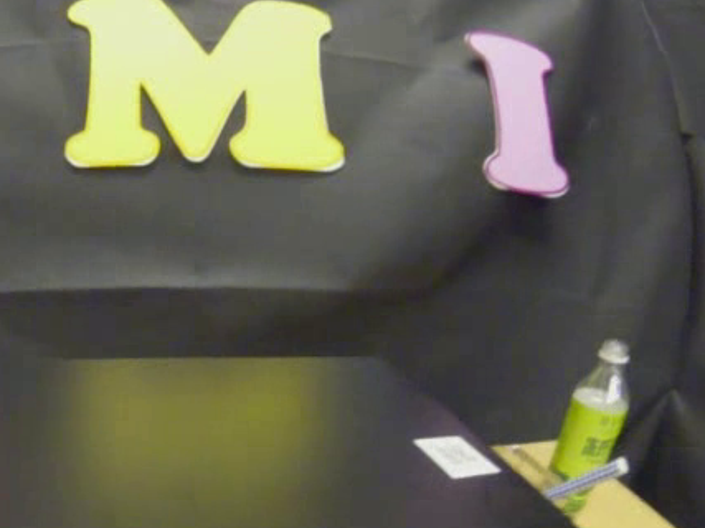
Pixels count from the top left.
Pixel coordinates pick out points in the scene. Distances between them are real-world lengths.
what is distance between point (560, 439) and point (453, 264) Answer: 32.6 cm
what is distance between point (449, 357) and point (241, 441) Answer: 56.9 cm
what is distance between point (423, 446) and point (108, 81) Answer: 61.9 cm
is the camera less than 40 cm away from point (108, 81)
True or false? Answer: False
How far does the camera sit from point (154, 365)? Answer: 28.9 cm
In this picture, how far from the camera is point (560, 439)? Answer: 47.9 cm
